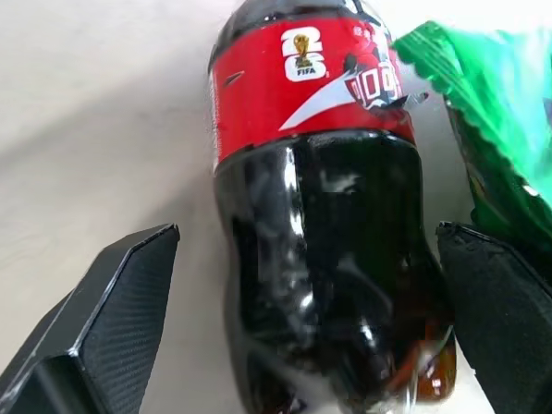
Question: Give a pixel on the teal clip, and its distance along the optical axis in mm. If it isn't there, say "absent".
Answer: absent

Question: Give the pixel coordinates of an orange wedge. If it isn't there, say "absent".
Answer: absent

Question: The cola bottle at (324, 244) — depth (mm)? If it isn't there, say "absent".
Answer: The camera depth at the cola bottle at (324, 244) is 77 mm.

